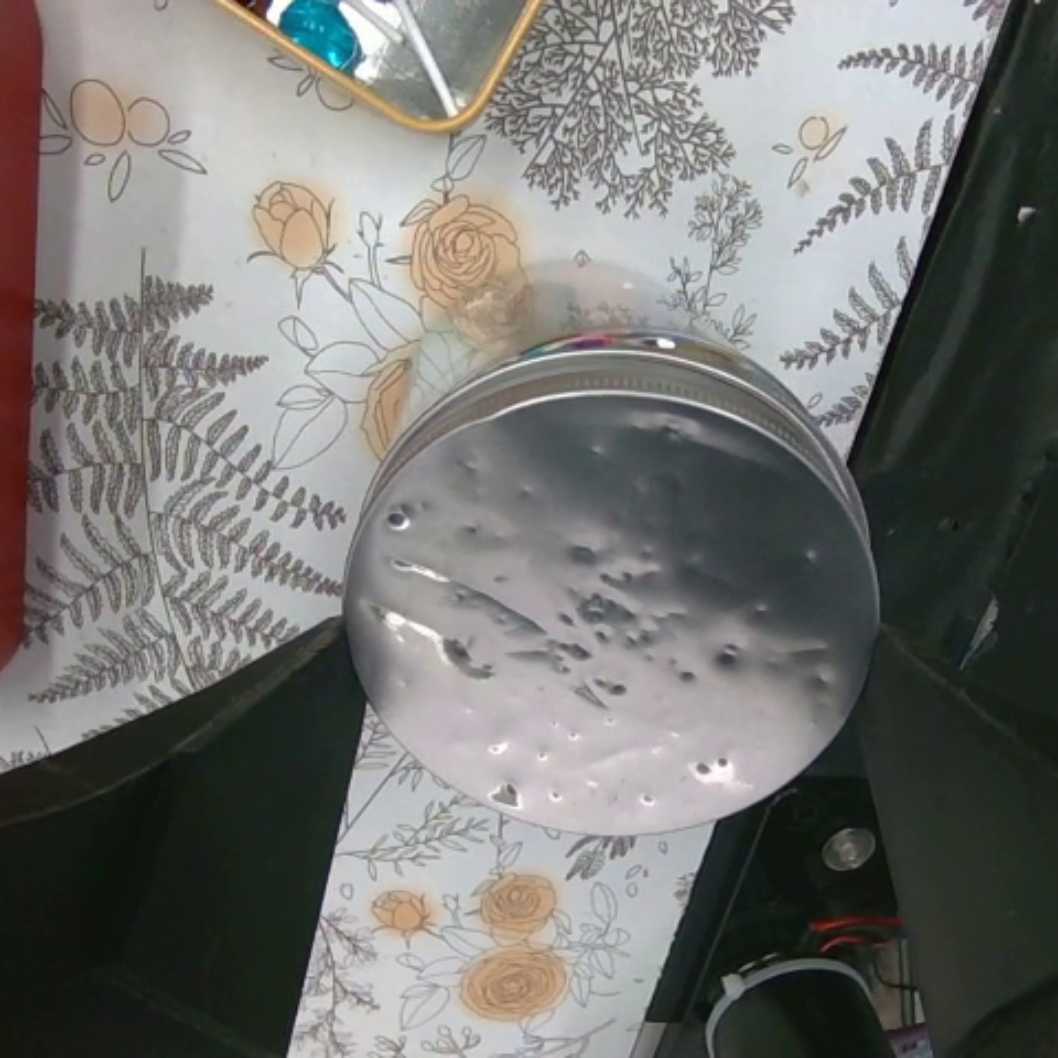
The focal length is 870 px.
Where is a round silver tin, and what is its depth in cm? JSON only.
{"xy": [613, 600], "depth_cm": 13.1}
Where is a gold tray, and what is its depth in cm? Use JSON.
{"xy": [474, 34], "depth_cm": 18.8}
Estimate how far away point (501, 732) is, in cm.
14.1
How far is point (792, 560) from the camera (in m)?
0.129
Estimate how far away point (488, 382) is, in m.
0.128
